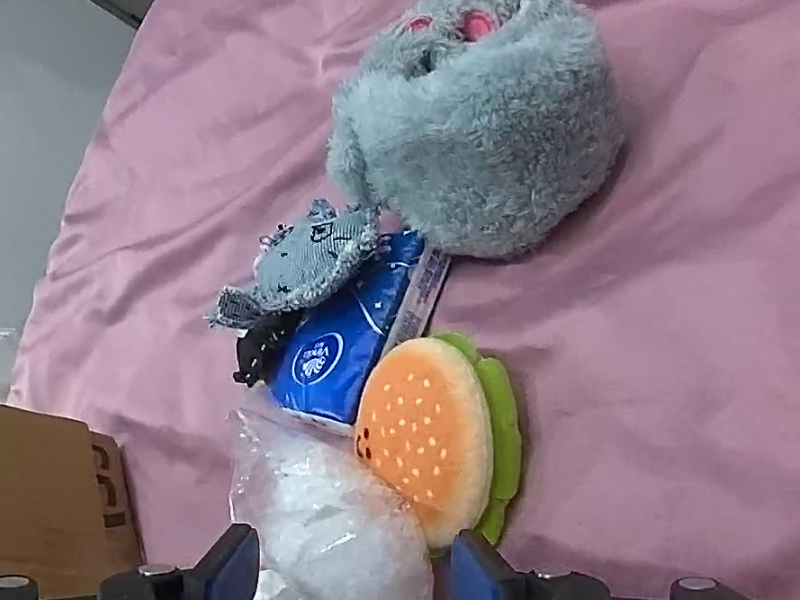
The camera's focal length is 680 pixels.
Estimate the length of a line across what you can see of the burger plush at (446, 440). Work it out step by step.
Real span ~ 4.6 cm
Endpoints: (355, 450), (519, 433)
Apparent span = sqrt((519 - 355)**2 + (450 - 433)**2) = 165 px
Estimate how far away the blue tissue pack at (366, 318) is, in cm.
22.6
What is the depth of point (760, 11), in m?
0.16
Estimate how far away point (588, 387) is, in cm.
17.3
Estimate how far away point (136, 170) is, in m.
0.43
